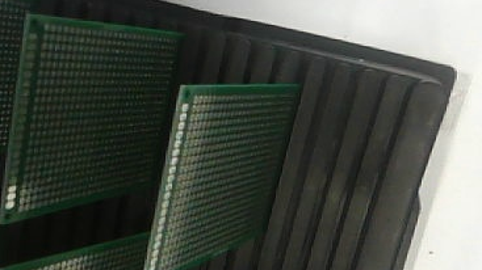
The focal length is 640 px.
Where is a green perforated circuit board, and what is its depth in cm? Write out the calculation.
Position in the image: (93, 87)
Edge pixels: (79, 203), (104, 24)
Apparent size = √((104 − 79)² + (203 − 24)²) = 181 px
Actual size ≈ 5.8 cm
Distance from the camera = focal length × actual size ÷ apparent size = 640 × 5.8 ÷ 181 = 20.5 cm
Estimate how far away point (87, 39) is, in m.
0.191
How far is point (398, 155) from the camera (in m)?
0.233
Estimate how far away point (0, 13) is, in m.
0.227
